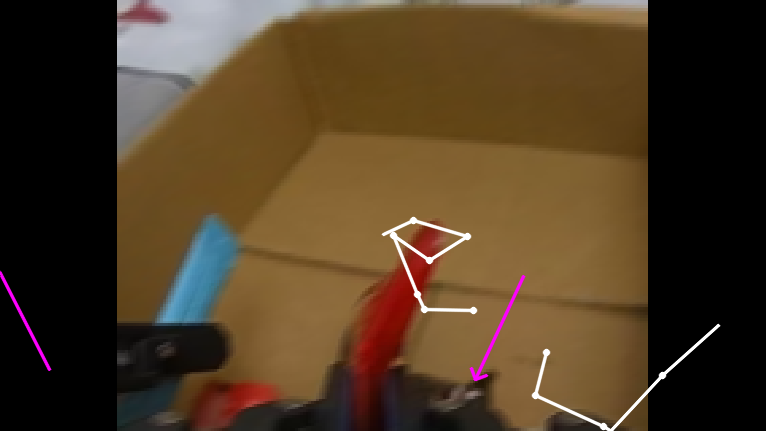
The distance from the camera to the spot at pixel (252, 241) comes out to 353 millimeters.
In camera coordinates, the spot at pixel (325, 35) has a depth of 379 millimeters.
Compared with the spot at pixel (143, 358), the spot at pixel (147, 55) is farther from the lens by 175 millimeters.
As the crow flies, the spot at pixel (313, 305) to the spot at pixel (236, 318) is 46 millimeters.
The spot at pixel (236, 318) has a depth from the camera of 310 millimeters.
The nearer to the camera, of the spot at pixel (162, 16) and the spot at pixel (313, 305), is the spot at pixel (313, 305).
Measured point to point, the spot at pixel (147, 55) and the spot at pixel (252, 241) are 148 millimeters apart.
